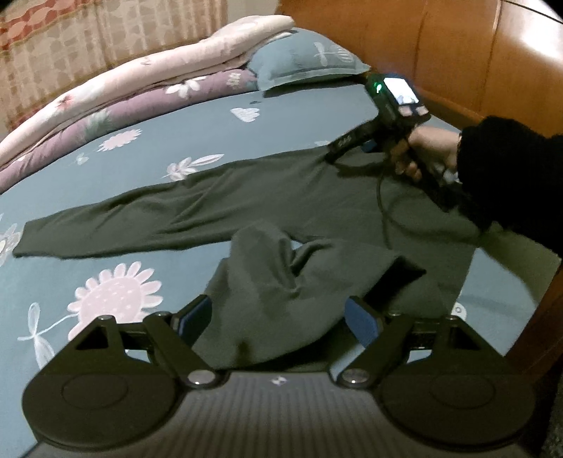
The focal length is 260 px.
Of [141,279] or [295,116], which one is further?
[295,116]

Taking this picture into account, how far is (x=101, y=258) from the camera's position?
32.8cm

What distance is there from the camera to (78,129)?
665 mm

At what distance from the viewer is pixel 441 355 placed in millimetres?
61

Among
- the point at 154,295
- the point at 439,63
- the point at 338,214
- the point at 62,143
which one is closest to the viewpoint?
the point at 154,295

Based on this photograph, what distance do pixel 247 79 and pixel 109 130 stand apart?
1.727 feet

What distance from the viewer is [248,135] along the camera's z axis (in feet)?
1.833

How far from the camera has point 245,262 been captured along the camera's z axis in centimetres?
25.9

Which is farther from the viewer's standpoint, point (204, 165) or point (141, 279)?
point (204, 165)

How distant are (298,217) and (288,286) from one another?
11.7 cm

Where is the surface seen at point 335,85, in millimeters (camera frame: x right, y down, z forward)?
(213, -575, 857)

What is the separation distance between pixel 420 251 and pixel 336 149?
21.3 centimetres

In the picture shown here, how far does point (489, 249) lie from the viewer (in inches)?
11.62

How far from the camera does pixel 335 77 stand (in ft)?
2.758

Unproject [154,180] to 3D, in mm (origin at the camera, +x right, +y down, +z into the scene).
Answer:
(-242, -110, 460)

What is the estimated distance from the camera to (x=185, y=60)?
72.0cm

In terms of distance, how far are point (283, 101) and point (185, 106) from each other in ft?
1.161

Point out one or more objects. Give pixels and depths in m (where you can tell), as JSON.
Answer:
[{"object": "wooden headboard", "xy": [475, 56]}, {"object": "blue pillow", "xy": [303, 60], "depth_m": 0.754}]
